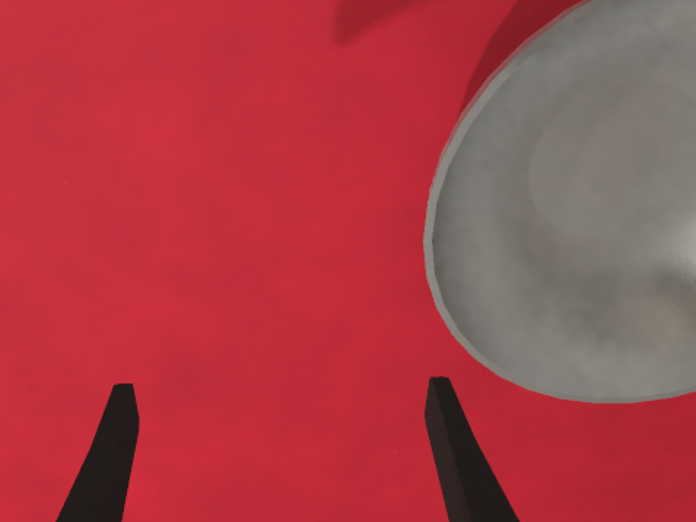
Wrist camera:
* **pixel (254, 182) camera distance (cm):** 28.0
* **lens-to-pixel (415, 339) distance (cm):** 33.2
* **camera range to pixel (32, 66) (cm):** 24.5
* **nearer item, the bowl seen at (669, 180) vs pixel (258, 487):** bowl seen at (669, 180)
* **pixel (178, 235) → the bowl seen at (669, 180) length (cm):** 20.0
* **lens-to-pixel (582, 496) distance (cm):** 40.2
